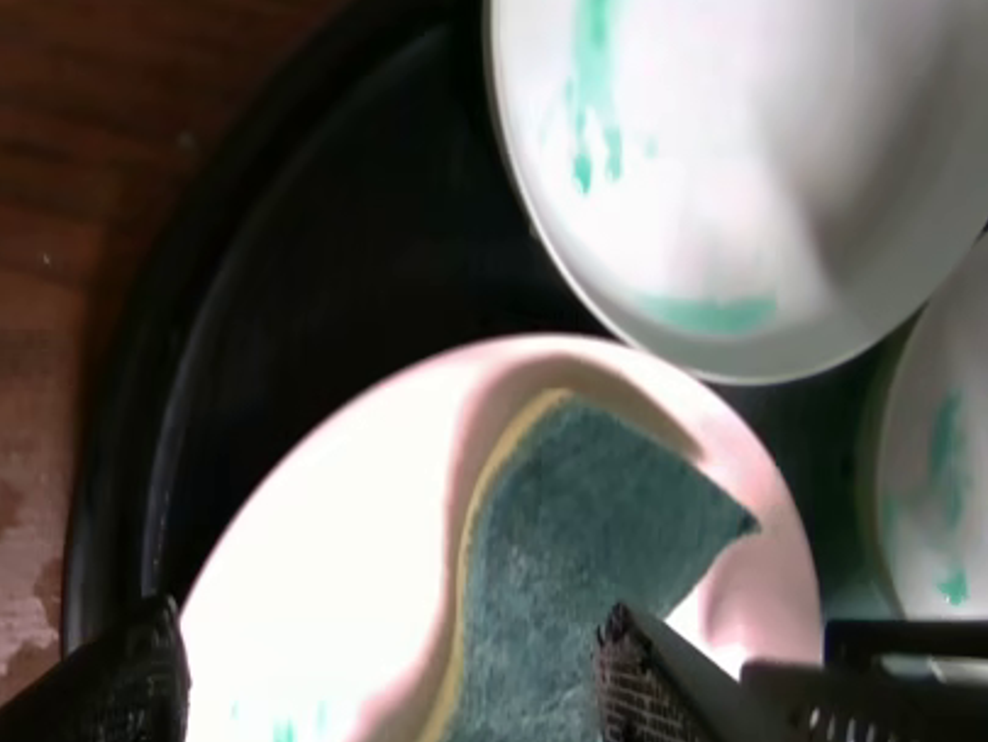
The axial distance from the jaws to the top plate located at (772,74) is 15.5 cm.
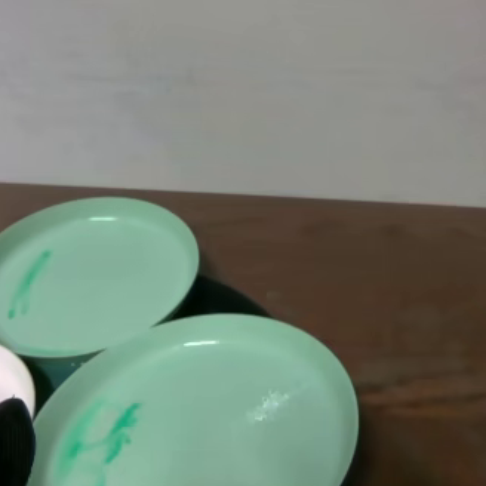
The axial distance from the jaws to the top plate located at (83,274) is 29.5 cm.
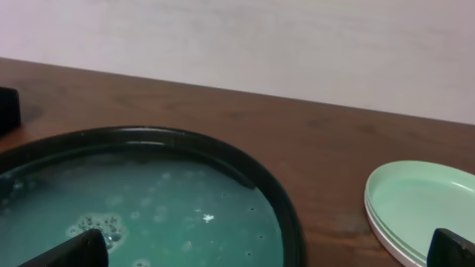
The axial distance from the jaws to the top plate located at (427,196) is 25.3 cm.
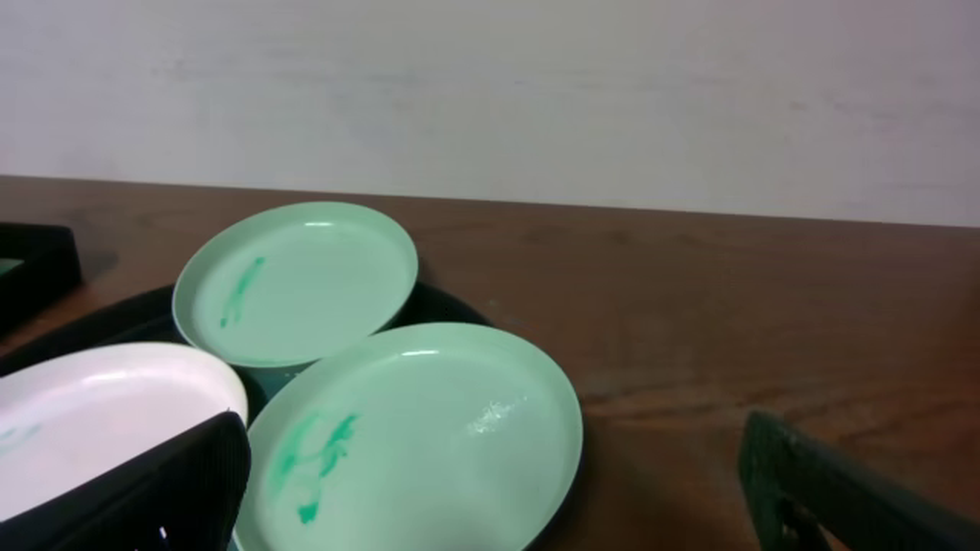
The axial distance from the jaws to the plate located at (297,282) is 29.3 cm.
